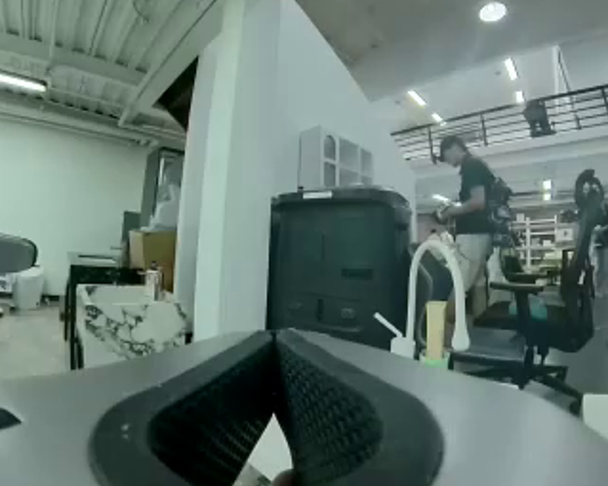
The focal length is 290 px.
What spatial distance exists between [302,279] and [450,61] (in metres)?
6.348

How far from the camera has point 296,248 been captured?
125.6 cm

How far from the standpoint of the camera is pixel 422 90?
592.3 centimetres

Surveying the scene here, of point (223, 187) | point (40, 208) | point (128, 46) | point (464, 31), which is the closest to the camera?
point (223, 187)

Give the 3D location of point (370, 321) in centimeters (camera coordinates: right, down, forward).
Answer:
(25.0, 29.5, 108.5)

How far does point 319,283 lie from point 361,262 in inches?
7.71

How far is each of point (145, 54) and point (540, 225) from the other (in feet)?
21.926

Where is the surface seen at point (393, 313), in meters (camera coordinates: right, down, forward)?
(0.340, 0.272, 1.098)

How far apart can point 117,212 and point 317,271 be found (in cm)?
407.1

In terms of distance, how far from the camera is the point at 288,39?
2619mm

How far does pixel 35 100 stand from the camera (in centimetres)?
276.2

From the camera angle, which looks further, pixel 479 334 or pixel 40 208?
pixel 40 208

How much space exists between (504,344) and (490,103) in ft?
19.543

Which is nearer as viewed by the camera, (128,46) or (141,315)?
(141,315)

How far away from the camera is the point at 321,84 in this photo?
298.6 cm

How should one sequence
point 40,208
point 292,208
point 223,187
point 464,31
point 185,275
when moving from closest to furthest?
point 223,187 < point 292,208 < point 185,275 < point 40,208 < point 464,31

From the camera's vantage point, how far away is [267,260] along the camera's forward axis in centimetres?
126.4

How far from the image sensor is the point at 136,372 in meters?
0.073

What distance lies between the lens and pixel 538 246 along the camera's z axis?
4639 mm

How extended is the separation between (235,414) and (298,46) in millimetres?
3441

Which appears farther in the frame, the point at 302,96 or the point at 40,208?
the point at 40,208

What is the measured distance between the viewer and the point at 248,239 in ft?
3.888

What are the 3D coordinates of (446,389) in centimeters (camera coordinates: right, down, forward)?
(3.7, 3.9, 7.1)
